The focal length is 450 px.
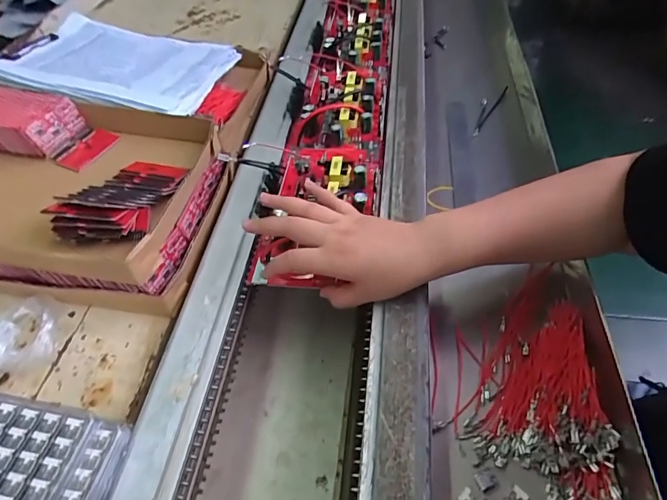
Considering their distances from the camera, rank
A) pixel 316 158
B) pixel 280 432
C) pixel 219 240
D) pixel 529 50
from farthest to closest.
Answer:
pixel 529 50 → pixel 316 158 → pixel 219 240 → pixel 280 432

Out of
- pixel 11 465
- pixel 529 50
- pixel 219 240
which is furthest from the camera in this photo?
pixel 529 50

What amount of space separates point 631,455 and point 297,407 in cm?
29.8

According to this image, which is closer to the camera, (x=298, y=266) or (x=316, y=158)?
(x=298, y=266)

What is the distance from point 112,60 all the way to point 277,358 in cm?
49.5

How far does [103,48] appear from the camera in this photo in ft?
2.179

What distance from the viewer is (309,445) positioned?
44.7 cm

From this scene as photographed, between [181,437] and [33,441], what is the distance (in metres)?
0.101

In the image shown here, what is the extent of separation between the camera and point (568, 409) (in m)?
0.370

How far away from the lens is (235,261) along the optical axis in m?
0.457

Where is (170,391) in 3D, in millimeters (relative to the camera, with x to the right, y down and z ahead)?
(-136, 118, 370)

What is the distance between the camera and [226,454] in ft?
1.466

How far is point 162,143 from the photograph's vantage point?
21.95 inches

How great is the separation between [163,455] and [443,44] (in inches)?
32.37

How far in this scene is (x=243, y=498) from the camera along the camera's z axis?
1.398 ft

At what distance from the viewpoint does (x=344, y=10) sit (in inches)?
31.40

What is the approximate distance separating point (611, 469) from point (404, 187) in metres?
0.320

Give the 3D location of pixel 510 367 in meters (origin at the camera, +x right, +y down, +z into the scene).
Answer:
(0.167, 0.111, 0.421)

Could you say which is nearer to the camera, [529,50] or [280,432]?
[280,432]

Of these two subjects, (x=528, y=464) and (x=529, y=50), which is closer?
(x=528, y=464)

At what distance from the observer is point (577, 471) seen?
354 mm

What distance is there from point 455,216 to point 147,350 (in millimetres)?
315

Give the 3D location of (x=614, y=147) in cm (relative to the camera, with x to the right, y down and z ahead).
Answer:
(110.5, -40.2, 176.1)
